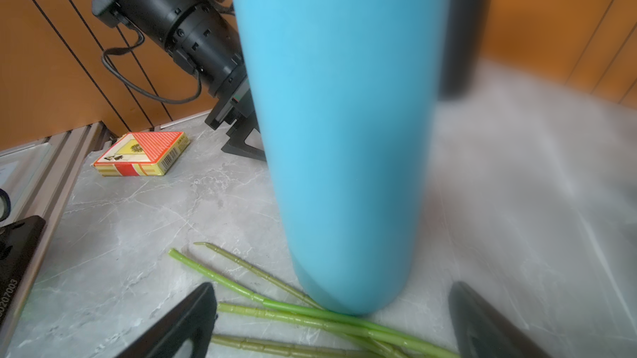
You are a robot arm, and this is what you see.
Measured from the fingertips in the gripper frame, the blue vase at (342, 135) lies 0.3 cm right, 5.6 cm up and 1.8 cm forward.
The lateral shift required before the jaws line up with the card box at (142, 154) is 25.3 cm left.
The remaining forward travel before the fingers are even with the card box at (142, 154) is 22.0 cm.
